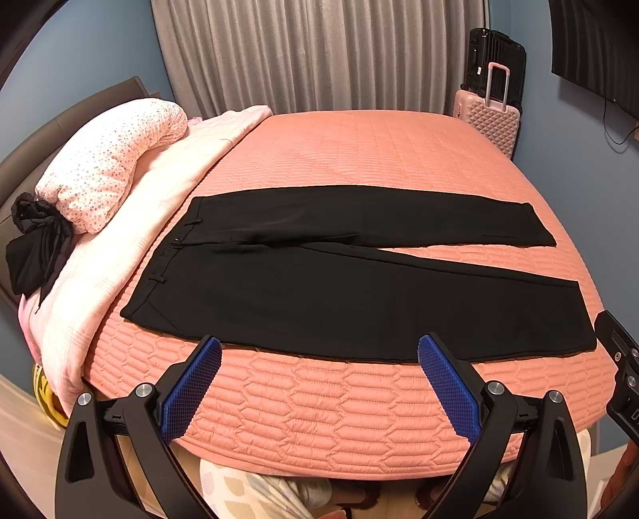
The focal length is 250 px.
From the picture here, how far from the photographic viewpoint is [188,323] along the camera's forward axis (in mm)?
375

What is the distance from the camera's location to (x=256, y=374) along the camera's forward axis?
329mm

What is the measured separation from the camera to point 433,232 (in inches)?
18.50

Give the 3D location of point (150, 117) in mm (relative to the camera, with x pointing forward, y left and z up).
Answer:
(731, 734, 658)

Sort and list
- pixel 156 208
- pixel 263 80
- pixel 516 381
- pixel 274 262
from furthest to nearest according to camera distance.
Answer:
pixel 263 80 → pixel 156 208 → pixel 274 262 → pixel 516 381

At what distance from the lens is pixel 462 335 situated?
0.33 metres

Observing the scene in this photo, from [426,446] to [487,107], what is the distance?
1696 millimetres

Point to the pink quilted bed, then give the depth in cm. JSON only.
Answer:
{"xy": [360, 152], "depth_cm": 79.1}

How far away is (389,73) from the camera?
1280 mm

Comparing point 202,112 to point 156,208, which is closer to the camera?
point 156,208

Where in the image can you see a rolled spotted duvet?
[116,160]

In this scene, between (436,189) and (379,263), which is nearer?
(379,263)

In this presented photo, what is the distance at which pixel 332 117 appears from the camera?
3.580ft

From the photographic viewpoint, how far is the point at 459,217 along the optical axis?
0.48 meters

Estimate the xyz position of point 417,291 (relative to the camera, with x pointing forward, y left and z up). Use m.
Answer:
(0.393, -0.164, -0.037)

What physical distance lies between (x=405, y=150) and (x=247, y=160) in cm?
58.2

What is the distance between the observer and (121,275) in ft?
1.45

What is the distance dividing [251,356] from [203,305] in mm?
131

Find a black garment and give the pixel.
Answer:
[36, 244]

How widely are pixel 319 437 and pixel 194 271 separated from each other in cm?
37.4
